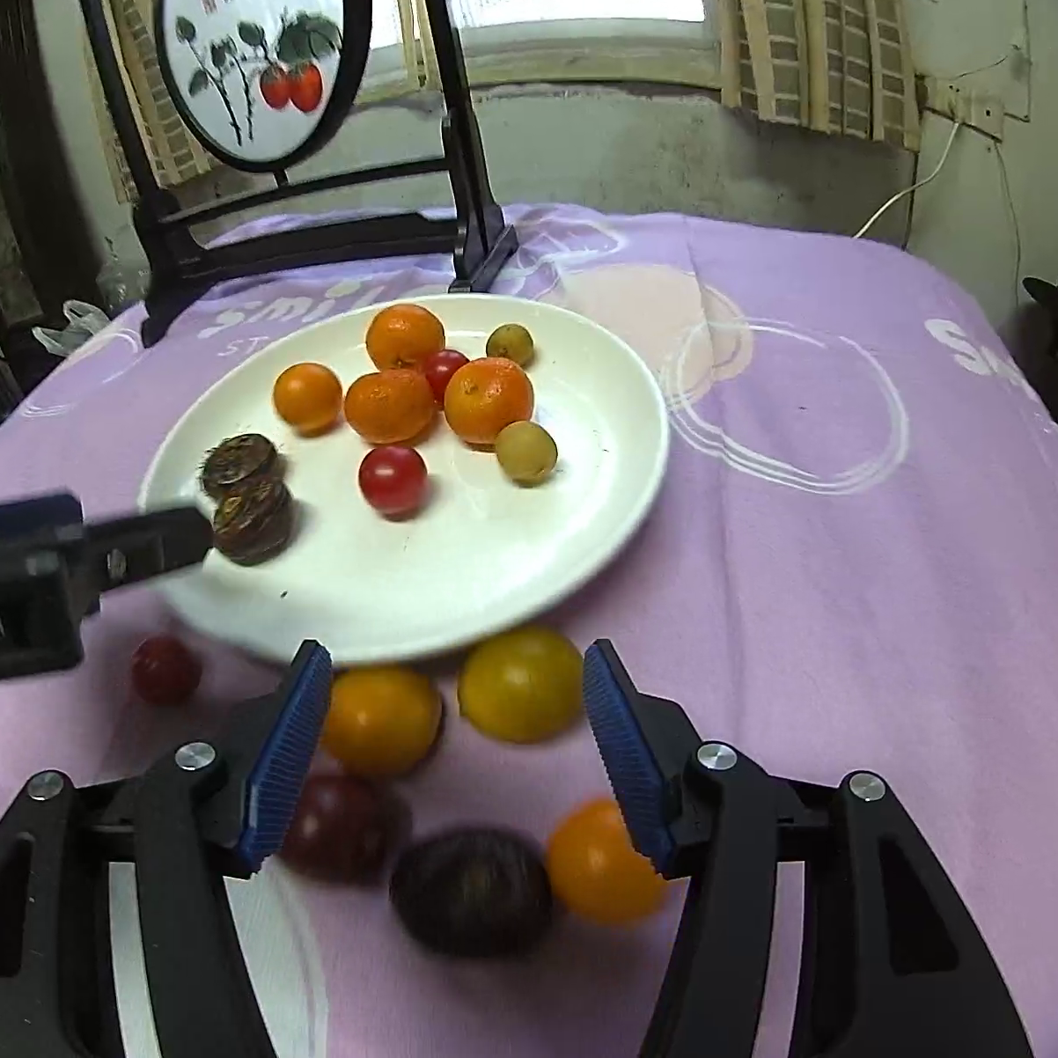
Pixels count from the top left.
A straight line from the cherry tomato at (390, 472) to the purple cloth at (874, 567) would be 21.0 centimeters long.
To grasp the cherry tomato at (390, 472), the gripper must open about 2.9 centimeters.
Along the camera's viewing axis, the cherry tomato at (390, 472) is 22.5 centimeters out.
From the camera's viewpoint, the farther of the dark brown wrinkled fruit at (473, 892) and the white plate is the white plate.
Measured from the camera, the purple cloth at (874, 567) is 17.6 centimeters away.
